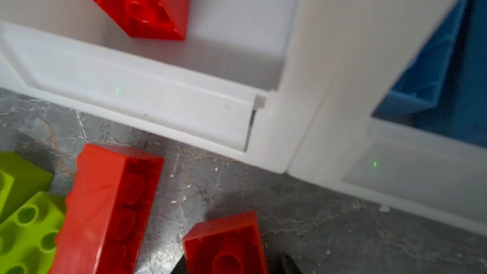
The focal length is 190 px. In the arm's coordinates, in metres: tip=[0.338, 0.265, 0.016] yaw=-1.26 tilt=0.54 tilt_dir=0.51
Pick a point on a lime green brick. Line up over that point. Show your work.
Lime green brick: pixel (16, 251)
Going straight down, the gripper lands at: (236, 254)
Error right in the image ≈ -0.095 m
Error up in the image ≈ 0.008 m
Image right, in the arm's axes = (cos(yaw), sin(yaw)) = (cos(-1.26), sin(-1.26)) = (0.306, -0.952)
Image up, in the arm's axes = (-sin(yaw), cos(yaw)) = (0.952, 0.306)
Move = error right × image right + error up × image up = -0.095 × (0.306, -0.952) + 0.008 × (0.952, 0.306) = (-0.021, 0.093) m
New position = tip + move = (0.338, 0.265) + (-0.021, 0.093) = (0.317, 0.358) m
Length of the move = √((-0.021)² + 0.093²) = 0.095 m
Lined up before moving (within 0.02 m)? 0.095 ≥ 0.02, so no
